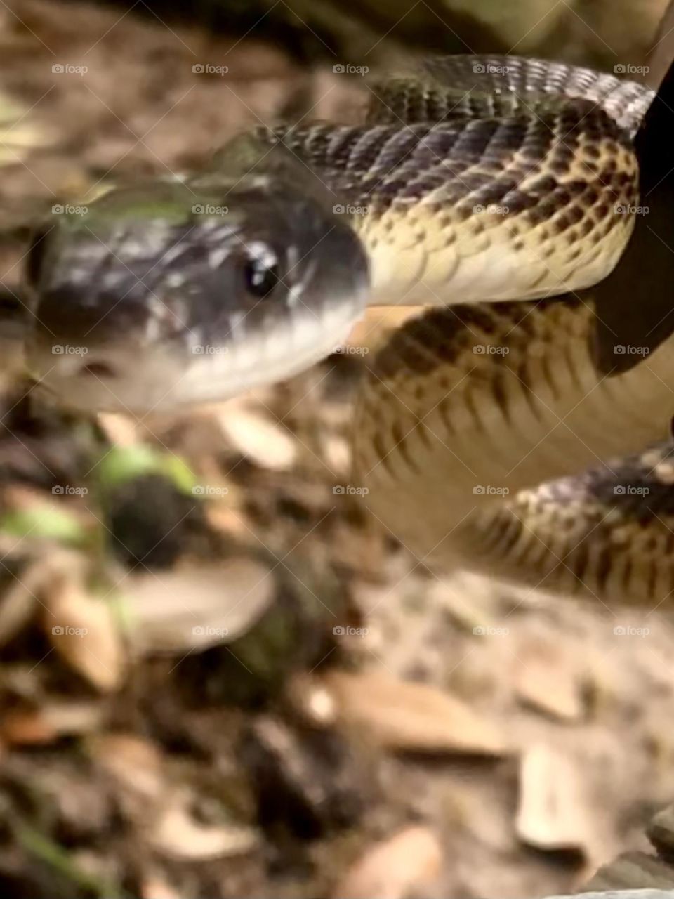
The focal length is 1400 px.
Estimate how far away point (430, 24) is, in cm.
25.4
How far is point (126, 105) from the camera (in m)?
0.254
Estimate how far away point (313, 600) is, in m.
0.284
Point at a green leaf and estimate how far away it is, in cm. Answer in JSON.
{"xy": [142, 466], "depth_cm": 27.1}
